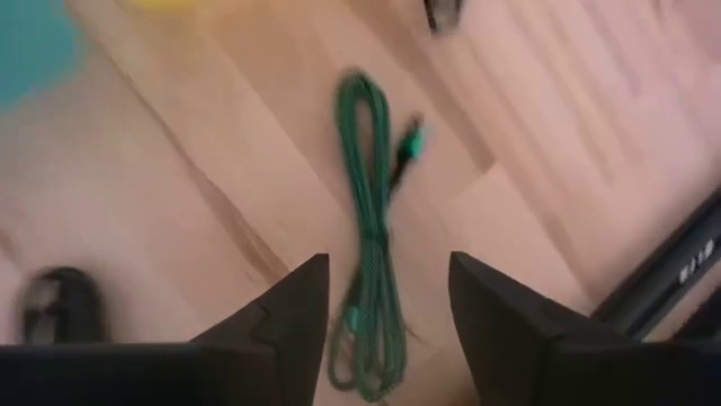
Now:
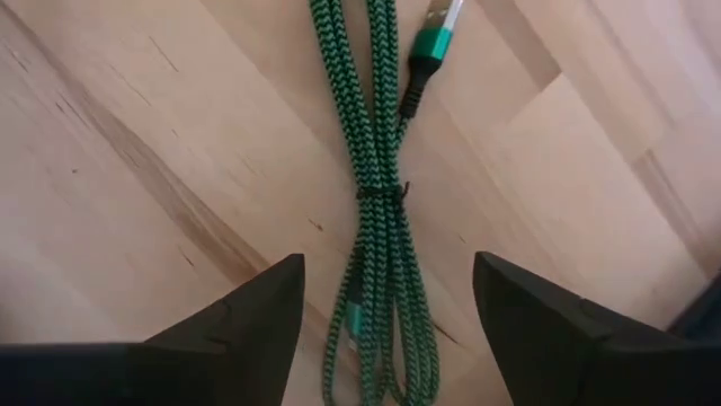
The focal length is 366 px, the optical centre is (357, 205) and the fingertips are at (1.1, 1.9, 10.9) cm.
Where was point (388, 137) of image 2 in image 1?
[381, 201]
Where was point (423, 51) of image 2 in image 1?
[406, 151]
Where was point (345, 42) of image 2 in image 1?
[357, 141]
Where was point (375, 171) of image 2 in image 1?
[372, 223]
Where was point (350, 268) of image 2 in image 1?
[352, 285]
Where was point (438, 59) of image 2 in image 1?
[416, 157]
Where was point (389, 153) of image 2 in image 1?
[381, 212]
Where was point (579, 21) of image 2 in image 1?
[509, 128]
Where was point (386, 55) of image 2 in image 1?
[383, 153]
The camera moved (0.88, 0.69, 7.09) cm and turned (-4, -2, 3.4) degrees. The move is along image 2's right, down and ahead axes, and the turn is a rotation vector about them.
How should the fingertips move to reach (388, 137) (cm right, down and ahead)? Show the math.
In image 1: (381, 201)
Lens distortion: small
With the camera's turn undone = (381, 201) rotated by (4, 2, -3.4) degrees = (393, 174)
Parallax in y = 174 - 137 = 37 px
Pixels from centre = 174 - 205 = -31 px
Depth = (focal length · move down - pixels from centre · move ahead) / parallax = (366 · 0.69 - (-31) · 7.09) / 37 = (252.54 - (-219.79)) / 37 = 472.33 / 37 = 12.8 cm
Right of the camera = (x - centre x) · depth / focal length = (388 - 357) · 12.8 / 366 = 1.1 cm
Down from the camera = (y - centre y) · depth / focal length = (137 - 205) · 12.8 / 366 = -2.4 cm
Offset = (right, down, depth) - fingertips = (1.1, -2.4, 12.8) - (1.1, 1.9, 10.9) = (0.0, -4.3, 1.9) cm
Between the fingers? no
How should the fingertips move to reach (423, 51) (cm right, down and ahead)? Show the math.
In image 1: (406, 151)
Lens distortion: small
With the camera's turn undone = (406, 151) rotated by (4, 2, -3.4) degrees = (416, 121)
Parallax in y = 121 - 51 = 70 px
Pixels from centre = 121 - 205 = -84 px
Depth = (focal length · move down - pixels from centre · move ahead) / parallax = (366 · 0.69 - (-84) · 7.09) / 70 = (252.54 - (-595.56)) / 70 = 848.1 / 70 = 12.1 cm
Right of the camera = (x - centre x) · depth / focal length = (423 - 357) · 12.1 / 366 = 2.2 cm
Down from the camera = (y - centre y) · depth / focal length = (51 - 205) · 12.1 / 366 = -5.1 cm
Offset = (right, down, depth) - fingertips = (2.2, -5.1, 12.1) - (1.1, 1.9, 10.9) = (1.1, -7.0, 1.2) cm
Between the fingers? no
